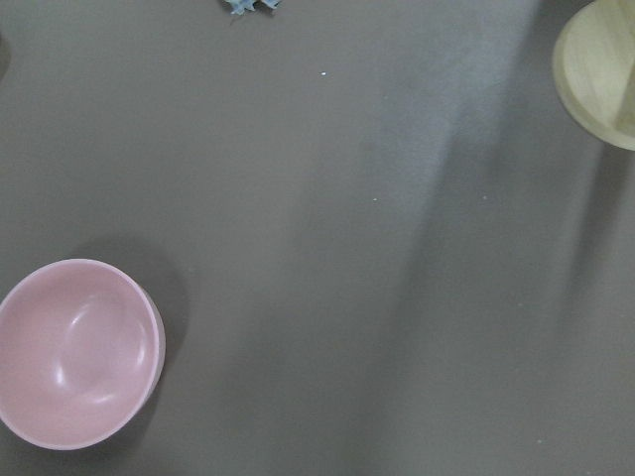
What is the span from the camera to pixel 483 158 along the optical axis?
39.4 cm

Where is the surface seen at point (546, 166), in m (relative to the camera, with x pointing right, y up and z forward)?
(0.193, 0.060, 0.388)

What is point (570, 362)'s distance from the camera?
1.166 feet

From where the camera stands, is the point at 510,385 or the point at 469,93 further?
the point at 469,93

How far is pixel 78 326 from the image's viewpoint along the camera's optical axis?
37.9 centimetres

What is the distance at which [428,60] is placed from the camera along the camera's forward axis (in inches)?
16.43

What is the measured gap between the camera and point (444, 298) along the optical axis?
373 millimetres

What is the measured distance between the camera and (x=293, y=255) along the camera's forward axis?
39.1cm

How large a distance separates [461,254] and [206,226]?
21.9cm

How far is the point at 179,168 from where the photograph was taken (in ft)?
1.364

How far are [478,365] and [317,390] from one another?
0.129 m

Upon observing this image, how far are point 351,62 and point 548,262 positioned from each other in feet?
0.801

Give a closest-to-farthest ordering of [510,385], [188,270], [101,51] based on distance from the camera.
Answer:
[510,385] → [188,270] → [101,51]

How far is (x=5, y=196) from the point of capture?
425 mm

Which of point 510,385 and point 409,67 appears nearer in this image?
point 510,385

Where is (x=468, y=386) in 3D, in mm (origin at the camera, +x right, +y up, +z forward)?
(117, -117, 358)

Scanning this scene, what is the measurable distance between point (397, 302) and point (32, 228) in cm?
33.3

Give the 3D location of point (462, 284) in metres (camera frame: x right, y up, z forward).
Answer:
(0.118, -0.039, 0.374)

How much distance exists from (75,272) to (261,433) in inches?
7.60

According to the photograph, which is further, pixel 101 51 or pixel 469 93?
pixel 101 51

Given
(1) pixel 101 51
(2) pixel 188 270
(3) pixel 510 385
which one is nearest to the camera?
(3) pixel 510 385

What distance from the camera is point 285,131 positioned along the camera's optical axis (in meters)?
0.415

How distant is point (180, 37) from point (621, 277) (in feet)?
1.461
